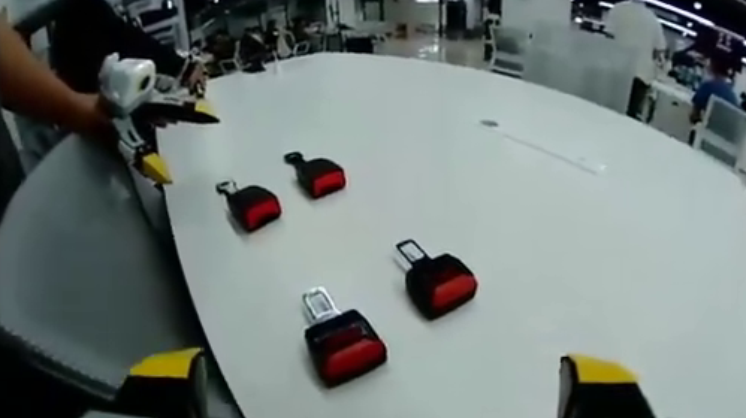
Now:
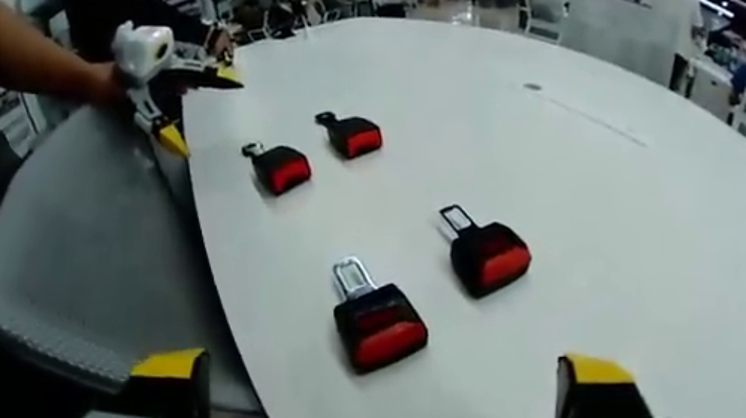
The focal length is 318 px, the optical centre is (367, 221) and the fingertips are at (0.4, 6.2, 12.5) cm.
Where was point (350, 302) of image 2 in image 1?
[318, 325]
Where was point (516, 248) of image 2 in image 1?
[463, 276]
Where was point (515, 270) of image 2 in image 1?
[462, 295]
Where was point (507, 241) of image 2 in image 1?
[456, 270]
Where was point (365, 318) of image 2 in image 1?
[331, 338]
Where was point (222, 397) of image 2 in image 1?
[208, 408]
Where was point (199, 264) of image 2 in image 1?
[178, 289]
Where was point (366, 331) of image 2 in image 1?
[332, 349]
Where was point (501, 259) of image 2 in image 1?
[450, 285]
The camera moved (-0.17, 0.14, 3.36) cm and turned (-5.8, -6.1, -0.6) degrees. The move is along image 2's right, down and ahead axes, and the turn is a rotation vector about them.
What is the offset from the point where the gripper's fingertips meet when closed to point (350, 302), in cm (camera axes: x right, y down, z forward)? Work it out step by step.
In image 1: (318, 325)
Lens distortion: too large to triangulate
Estimated depth ≈ 20.0 cm
Right of the camera = (x - centre x) · depth / focal length = (350 - 367) · 20.0 / 318 = -1.1 cm
Down from the camera = (y - centre y) · depth / focal length = (302 - 221) · 20.0 / 318 = 5.1 cm
From the fingertips = (right, down, depth) - fingertips = (-1.1, 5.1, 20.0) - (0.4, 6.2, 12.5) = (-1.5, -1.1, 7.5) cm
If I closed now, would that point be between the fingertips? no
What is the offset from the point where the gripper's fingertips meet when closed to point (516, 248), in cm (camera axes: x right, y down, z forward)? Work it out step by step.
In image 1: (463, 276)
Lens distortion: too large to triangulate
Estimated depth ≈ 20.8 cm
Right of the camera ≈ 10.6 cm
Down from the camera ≈ 2.0 cm
From the fingertips = (right, down, depth) - fingertips = (10.6, 2.0, 20.8) - (0.4, 6.2, 12.5) = (10.2, -4.2, 8.3) cm
If I closed now, would that point be between the fingertips? no
